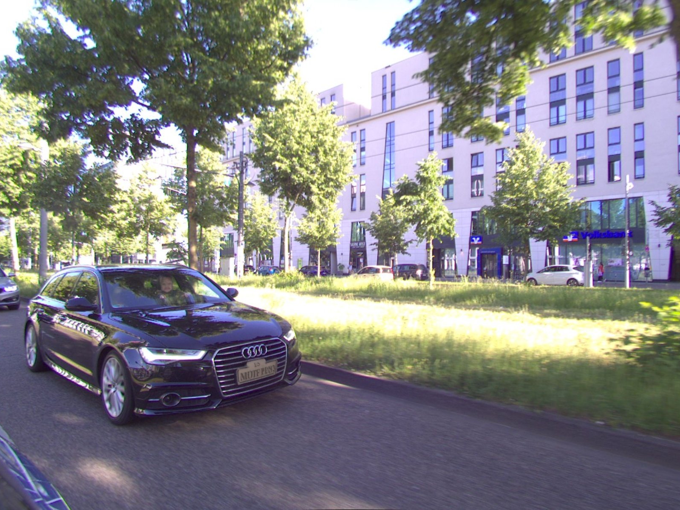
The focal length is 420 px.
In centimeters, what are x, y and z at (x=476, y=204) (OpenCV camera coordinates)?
(1423, -509, 4356)

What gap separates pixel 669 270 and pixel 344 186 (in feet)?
88.8

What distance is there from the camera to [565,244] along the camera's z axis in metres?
37.7

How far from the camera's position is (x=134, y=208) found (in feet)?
122

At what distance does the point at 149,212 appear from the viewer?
38073mm

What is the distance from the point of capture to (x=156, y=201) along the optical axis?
38.7m

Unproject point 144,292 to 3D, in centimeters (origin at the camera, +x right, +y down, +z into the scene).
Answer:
(-291, 55, 644)

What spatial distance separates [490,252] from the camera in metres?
42.2

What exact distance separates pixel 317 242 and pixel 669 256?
1143 inches

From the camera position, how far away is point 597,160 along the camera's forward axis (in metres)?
35.9

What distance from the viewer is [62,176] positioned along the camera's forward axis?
647 inches

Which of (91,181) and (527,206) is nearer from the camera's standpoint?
(91,181)

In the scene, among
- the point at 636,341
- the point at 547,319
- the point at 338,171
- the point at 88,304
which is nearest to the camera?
the point at 88,304

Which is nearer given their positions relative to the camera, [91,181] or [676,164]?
[91,181]

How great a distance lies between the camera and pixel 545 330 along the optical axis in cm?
839

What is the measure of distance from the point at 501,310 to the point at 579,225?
16.9 meters

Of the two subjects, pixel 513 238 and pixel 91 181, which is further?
pixel 513 238

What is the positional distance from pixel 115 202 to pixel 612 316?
17.9 metres

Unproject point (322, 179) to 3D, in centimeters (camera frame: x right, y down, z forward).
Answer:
(-95, -425, 2449)

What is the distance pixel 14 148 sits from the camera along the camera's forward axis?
71.2 ft

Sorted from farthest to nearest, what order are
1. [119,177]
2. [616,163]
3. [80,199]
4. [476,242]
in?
1. [476,242]
2. [616,163]
3. [119,177]
4. [80,199]

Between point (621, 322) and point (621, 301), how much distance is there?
278 centimetres

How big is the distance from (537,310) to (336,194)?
15128 mm
